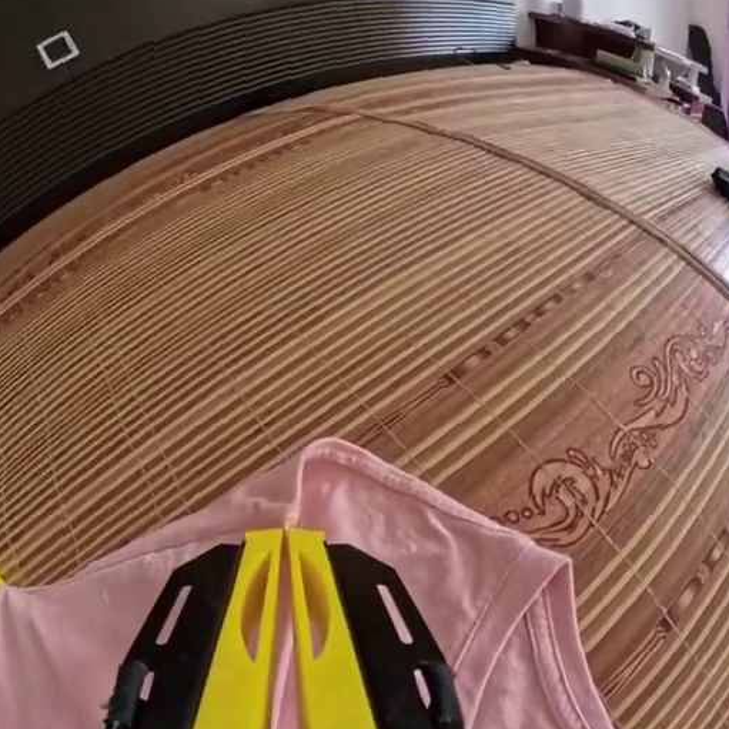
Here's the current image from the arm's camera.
the surface at [39, 615] distance from the surface at [50, 163] (m):
0.986
Euclidean the surface at [581, 246]–the surface at [462, 564] (m):
0.314
nearer of the surface at [581, 246] and the surface at [50, 163]:
surface at [581, 246]
closer one (the surface at [149, 378], the surface at [524, 636]):
surface at [524, 636]
the surface at [327, 210] depth (m):
0.430
the surface at [39, 615] distance from lens (m):
0.176
